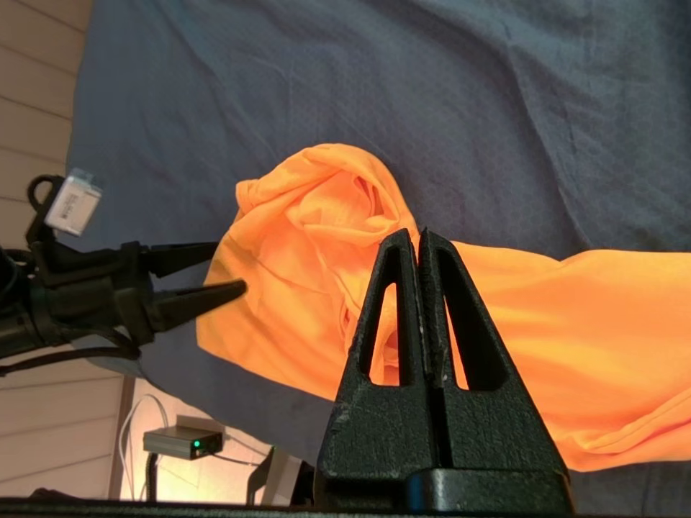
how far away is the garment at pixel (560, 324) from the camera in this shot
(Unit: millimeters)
~253 millimeters.
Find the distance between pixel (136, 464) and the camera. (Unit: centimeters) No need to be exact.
~158 centimeters.
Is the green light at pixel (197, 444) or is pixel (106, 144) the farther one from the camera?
The green light at pixel (197, 444).
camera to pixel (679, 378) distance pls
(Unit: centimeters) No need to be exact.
~22 centimeters.
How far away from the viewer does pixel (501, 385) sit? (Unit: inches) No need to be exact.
~3 inches.
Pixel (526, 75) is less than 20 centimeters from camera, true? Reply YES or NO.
NO.
